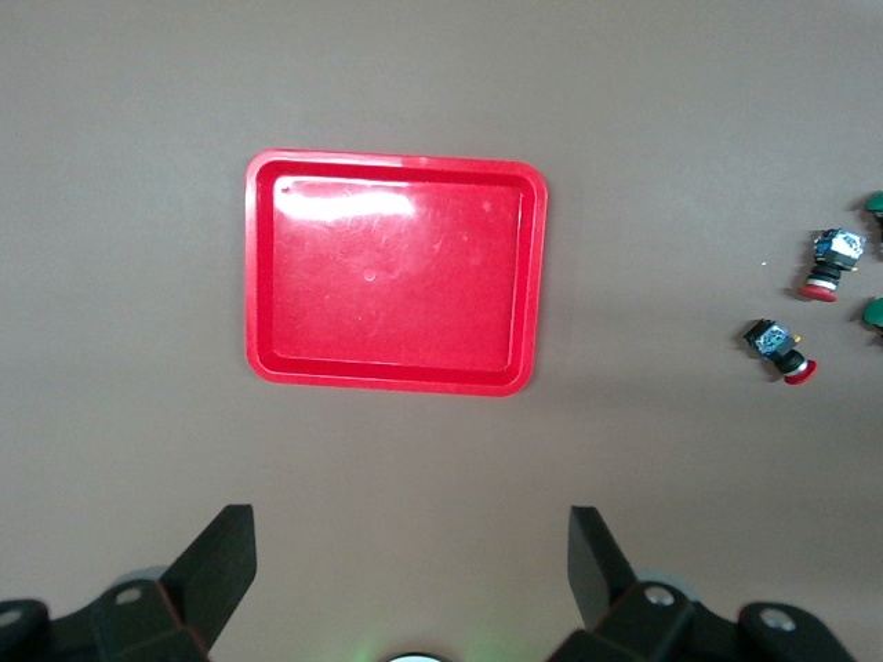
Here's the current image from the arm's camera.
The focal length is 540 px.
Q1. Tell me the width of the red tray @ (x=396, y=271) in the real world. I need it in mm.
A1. I'd say 334mm.

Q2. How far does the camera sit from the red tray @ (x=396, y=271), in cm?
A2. Estimated at 63cm.

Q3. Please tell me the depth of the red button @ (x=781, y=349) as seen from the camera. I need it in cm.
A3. Depth: 62cm.

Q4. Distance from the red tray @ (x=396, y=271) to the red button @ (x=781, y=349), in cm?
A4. About 46cm apart.

